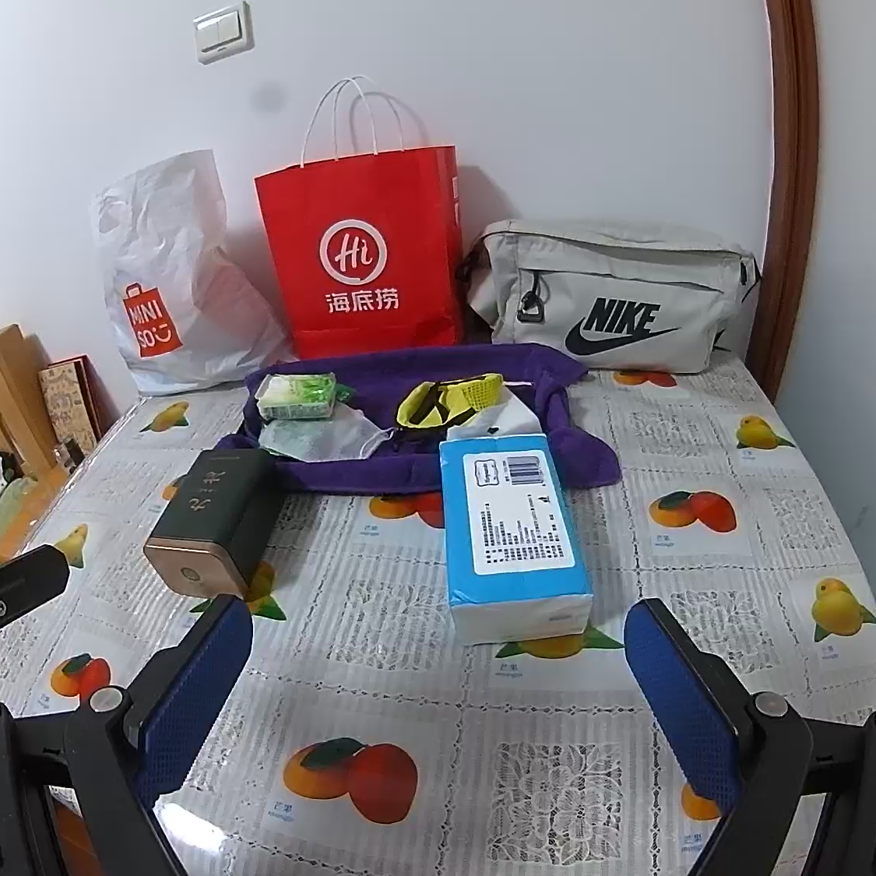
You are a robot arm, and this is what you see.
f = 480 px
Prompt: Before I do anything, I need to know how wide the blue tissue pack is. I need it in m.
Response: 0.086

Prompt: checking depth order, the grey Nike bag or the blue tissue pack nearer the camera?
Response: blue tissue pack

